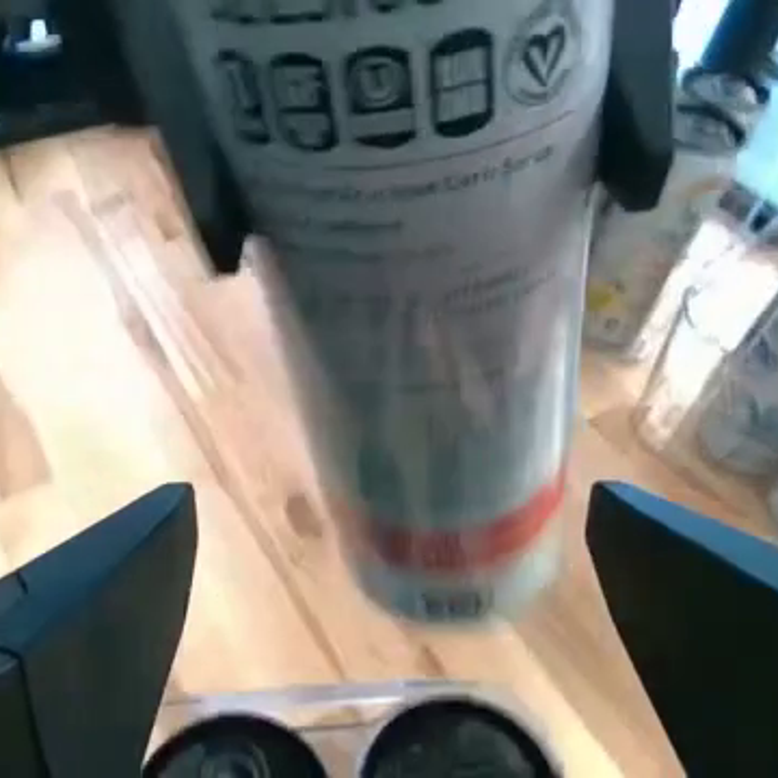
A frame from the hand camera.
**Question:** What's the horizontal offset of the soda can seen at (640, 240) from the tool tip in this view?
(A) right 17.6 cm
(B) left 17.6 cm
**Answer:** A

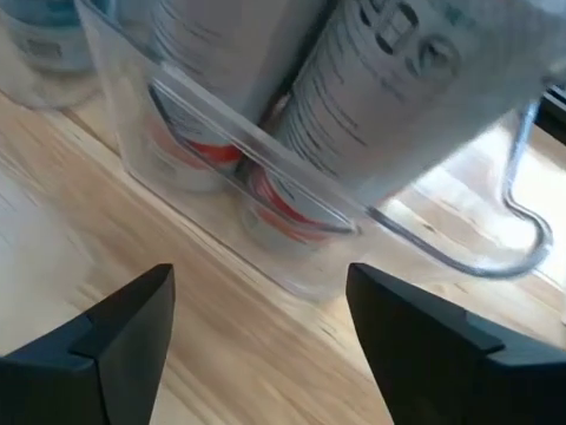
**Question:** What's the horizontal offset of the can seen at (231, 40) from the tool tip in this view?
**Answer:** Left 1.1 cm.

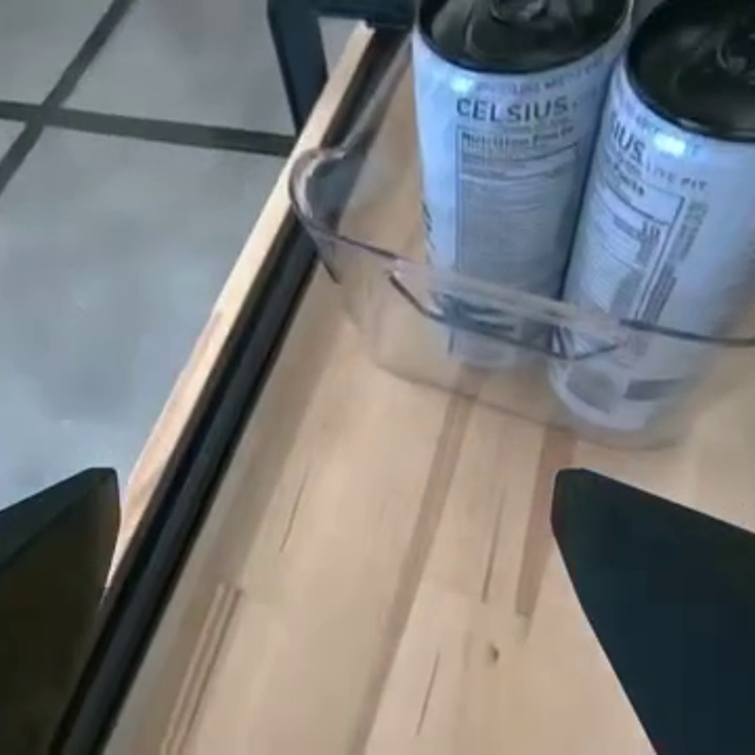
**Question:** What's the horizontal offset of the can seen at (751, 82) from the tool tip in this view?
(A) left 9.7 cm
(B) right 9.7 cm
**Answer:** B

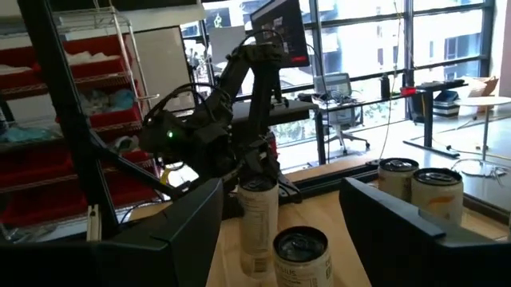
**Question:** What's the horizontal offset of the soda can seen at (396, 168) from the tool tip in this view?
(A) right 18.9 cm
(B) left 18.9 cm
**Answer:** A

